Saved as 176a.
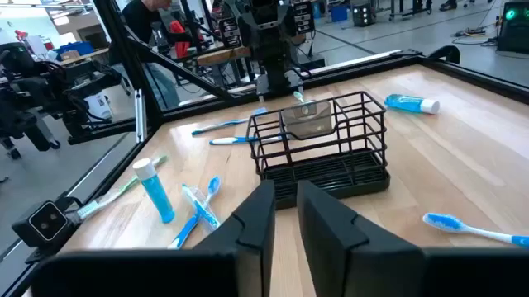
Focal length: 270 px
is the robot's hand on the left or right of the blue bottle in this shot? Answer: right
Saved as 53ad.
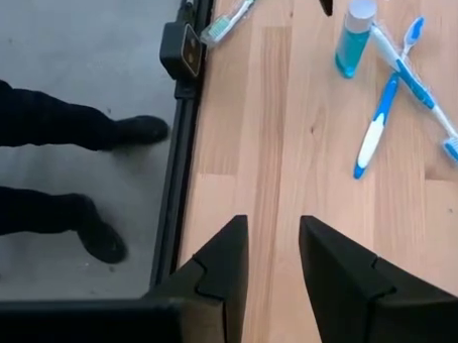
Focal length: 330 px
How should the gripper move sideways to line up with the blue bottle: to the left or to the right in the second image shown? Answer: right
